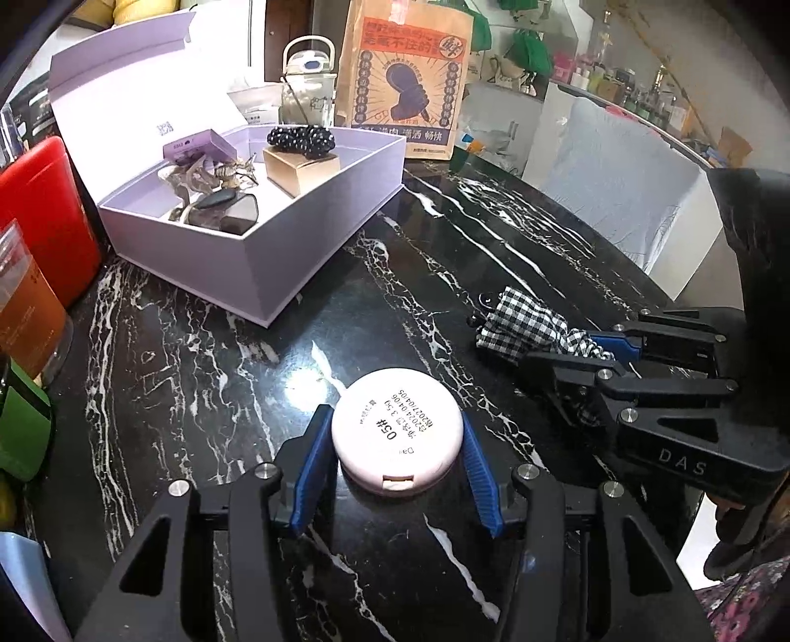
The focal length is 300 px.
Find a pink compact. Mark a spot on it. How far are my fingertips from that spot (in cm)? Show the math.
Where the fingertips would meet: pixel (393, 413), depth ≈ 13.1 cm
Pink compact: pixel (398, 431), depth ≈ 10.3 cm
Ahead = object depth - fingertip depth = 10.3 - 13.1 = -2.8 cm
Right of the fingertips ≈ 0.2 cm
Down from the fingertips ≈ -0.1 cm
Distance = sqrt(ahead^2 + right^2 + down^2) = sqrt((-2.8)^2 + 0.2^2 + (-0.1)^2) = 2.8 cm
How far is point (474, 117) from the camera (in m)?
1.687
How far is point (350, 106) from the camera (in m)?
0.284
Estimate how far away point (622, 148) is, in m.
0.546
